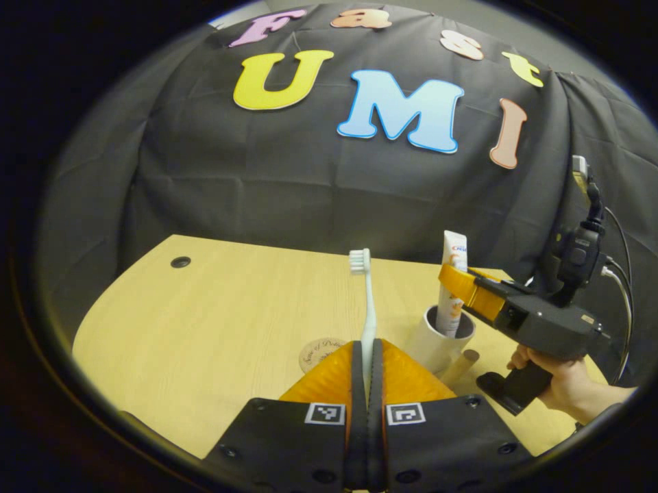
Question: Quick one: the desk @ <216, 322> nearer the lens than the surface at <261, 309>? (Y/N)
Answer: Y

Question: Work out how far the surface at <366, 242> is from the camera's viewpoint. (Unit: cm)
Answer: Around 77.7 cm

Question: how far is it the desk @ <216, 322> to the surface at <301, 409>
(Unit: cm)
Answer: Around 35.2 cm

